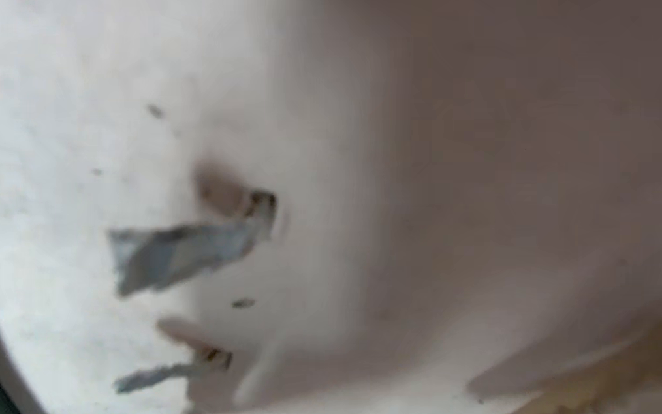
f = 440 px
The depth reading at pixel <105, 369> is 81 mm.
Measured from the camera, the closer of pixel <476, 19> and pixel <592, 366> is pixel <476, 19>.
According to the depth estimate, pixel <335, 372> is 86 mm from the camera.
